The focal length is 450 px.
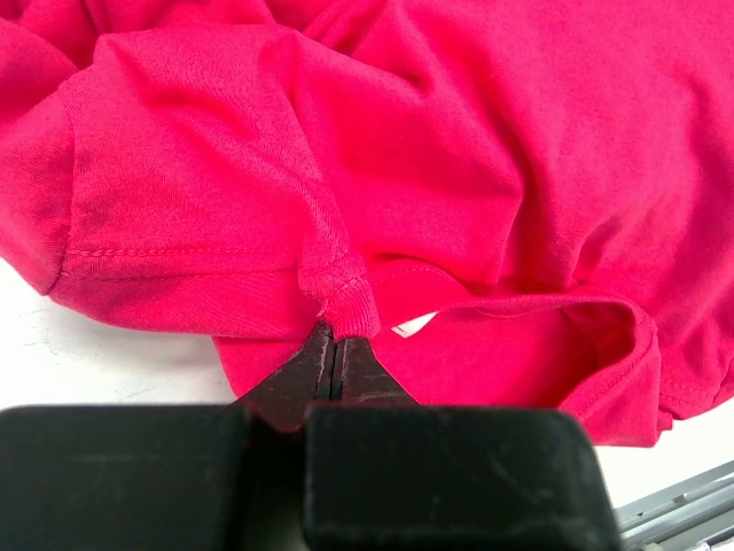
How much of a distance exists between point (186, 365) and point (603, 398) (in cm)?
17.8

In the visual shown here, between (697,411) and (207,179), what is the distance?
249 mm

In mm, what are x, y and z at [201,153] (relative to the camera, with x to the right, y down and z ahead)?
(-47, -38, 135)

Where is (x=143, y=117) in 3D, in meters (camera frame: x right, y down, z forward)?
(-0.062, -0.047, 0.130)

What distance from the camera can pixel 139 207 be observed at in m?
0.13

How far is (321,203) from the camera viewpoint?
142 millimetres

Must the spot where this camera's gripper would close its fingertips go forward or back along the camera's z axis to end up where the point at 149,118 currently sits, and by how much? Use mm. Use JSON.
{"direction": "back", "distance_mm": 19}

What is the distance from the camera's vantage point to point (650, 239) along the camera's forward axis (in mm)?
186

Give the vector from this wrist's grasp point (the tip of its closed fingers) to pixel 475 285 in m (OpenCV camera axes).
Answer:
(0.054, -0.014, 0.038)

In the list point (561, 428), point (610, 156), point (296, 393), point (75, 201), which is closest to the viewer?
point (561, 428)

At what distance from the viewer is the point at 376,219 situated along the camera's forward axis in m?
0.17

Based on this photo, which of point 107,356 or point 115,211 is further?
point 107,356

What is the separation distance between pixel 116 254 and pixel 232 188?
0.04 meters

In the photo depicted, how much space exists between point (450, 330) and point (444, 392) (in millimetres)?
32

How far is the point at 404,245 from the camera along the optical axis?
0.17m

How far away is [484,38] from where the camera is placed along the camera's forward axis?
0.14m

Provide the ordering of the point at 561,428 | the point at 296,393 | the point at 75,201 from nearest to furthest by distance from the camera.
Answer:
the point at 561,428
the point at 296,393
the point at 75,201

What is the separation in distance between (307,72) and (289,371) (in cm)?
9.6

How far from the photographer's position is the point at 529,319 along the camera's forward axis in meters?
0.21

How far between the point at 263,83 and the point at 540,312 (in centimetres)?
15.9

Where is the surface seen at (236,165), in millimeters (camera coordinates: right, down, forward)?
(-36, -34, 135)

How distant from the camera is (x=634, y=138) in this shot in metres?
0.15

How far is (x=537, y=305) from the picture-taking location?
0.19m

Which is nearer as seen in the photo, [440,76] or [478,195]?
[440,76]

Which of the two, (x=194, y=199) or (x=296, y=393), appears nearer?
(x=296, y=393)

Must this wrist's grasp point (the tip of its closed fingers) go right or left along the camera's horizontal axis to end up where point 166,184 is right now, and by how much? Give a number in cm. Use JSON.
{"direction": "left", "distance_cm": 5.1}

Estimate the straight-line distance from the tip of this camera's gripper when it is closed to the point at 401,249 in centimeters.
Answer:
4.4
